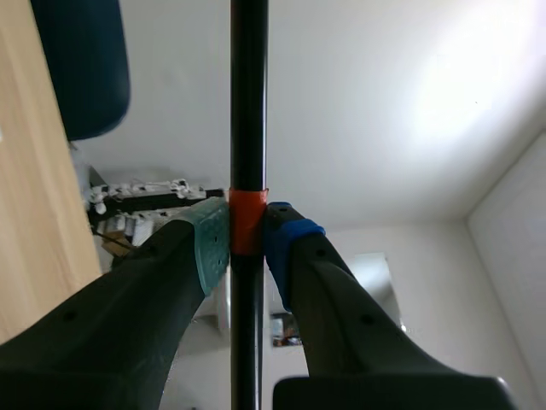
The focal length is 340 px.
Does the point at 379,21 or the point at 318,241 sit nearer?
the point at 318,241

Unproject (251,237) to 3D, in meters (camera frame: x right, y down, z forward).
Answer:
(-0.010, 0.013, 0.121)

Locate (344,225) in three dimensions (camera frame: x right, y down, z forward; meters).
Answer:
(0.496, 0.172, 2.531)

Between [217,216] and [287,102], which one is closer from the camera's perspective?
[217,216]

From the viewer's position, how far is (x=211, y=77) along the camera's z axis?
134.5cm

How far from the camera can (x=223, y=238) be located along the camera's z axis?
0.117 metres

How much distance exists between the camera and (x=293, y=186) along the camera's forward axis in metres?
2.032

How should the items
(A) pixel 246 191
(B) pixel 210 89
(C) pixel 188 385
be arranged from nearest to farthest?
(A) pixel 246 191 < (B) pixel 210 89 < (C) pixel 188 385

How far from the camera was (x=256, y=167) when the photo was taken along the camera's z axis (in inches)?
4.61

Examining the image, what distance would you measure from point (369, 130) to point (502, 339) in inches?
73.35

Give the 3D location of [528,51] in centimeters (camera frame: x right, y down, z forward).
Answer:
(106.3, -64.4, 140.0)

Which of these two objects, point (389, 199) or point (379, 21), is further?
point (389, 199)

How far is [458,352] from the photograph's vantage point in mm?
2297

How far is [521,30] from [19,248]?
1750 mm

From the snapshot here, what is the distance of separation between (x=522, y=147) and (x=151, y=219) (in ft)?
7.425

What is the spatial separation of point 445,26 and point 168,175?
147.4cm

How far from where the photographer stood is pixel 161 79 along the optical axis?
4.392 ft

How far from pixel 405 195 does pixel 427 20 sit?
1.211 metres

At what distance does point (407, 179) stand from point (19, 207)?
203.8 centimetres

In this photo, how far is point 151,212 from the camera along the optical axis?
2.001m

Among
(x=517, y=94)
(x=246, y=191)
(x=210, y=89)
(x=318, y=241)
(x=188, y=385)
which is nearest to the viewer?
(x=318, y=241)

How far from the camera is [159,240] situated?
90mm

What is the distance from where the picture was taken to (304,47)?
1.287 m
